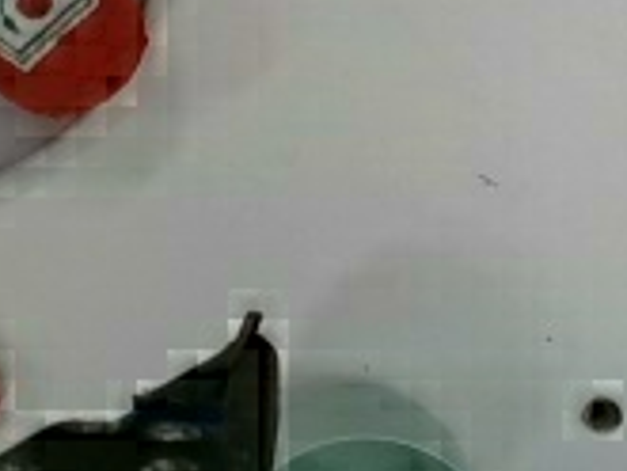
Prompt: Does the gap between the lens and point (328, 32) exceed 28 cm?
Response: yes

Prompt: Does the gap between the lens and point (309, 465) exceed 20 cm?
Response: yes

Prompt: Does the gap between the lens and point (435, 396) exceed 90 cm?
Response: no

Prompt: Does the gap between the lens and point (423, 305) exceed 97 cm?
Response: no

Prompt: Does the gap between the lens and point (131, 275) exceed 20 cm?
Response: yes

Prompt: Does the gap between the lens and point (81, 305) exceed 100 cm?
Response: no

